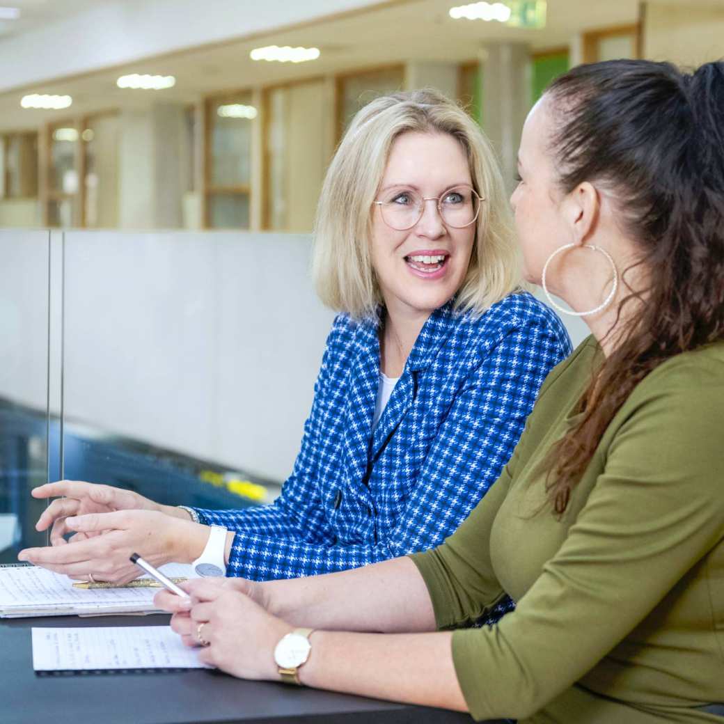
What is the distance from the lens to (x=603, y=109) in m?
1.16

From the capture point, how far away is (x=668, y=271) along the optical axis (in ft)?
3.67

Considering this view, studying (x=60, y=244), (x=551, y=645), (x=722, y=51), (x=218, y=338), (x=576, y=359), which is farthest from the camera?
(x=722, y=51)

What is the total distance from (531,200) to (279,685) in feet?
1.79

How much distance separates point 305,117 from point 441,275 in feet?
26.8

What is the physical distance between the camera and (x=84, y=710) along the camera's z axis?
1020mm

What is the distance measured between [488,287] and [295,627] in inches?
27.8

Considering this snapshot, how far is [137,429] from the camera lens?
11.6 ft

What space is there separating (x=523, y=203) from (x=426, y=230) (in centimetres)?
53

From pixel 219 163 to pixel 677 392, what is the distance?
32.7 ft

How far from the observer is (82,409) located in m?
3.02

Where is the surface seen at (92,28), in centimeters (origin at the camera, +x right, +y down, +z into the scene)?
(-228, -282, 1005)

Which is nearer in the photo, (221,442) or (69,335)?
(69,335)

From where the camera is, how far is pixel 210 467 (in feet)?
12.1

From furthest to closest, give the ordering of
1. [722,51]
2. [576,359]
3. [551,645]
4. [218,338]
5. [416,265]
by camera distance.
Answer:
[722,51], [218,338], [416,265], [576,359], [551,645]

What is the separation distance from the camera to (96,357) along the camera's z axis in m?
3.08

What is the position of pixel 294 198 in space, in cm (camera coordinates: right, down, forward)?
(-56, -136, 982)

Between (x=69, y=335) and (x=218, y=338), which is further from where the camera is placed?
(x=218, y=338)

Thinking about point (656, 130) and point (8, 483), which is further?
point (8, 483)

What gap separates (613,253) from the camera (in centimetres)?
116

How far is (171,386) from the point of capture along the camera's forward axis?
350 centimetres

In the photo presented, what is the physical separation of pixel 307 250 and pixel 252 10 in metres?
5.02

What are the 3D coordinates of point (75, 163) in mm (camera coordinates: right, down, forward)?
(-2849, -1977, 11812)
